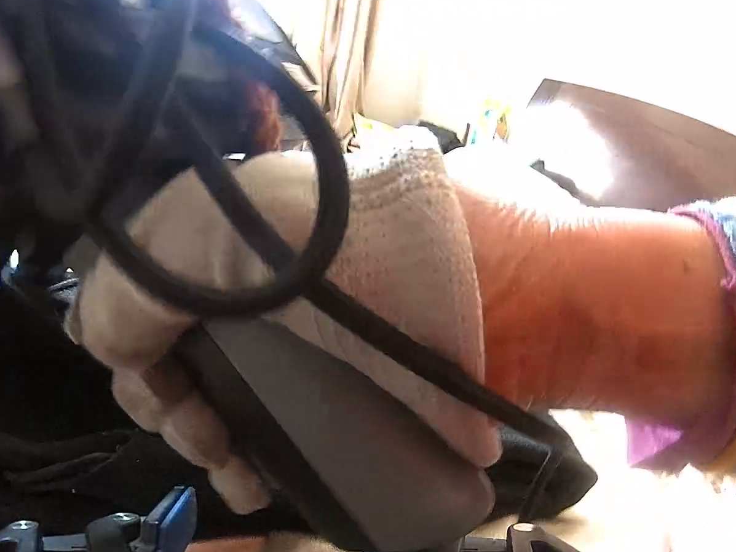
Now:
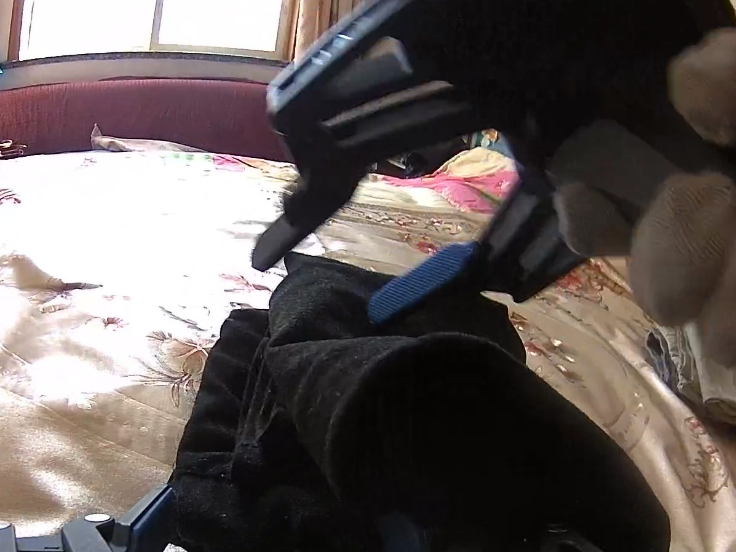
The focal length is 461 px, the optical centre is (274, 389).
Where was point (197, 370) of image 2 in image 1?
hidden
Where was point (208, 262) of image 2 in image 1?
hidden
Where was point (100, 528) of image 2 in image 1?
on the gripper
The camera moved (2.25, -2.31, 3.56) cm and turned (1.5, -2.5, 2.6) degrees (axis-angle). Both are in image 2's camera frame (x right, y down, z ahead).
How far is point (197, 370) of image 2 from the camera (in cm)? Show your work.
Same point in image 1: hidden, so can't triangulate
Depth ~ 28.1 cm
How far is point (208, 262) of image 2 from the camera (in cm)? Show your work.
Same point in image 1: hidden, so can't triangulate
Depth ~ 46.6 cm
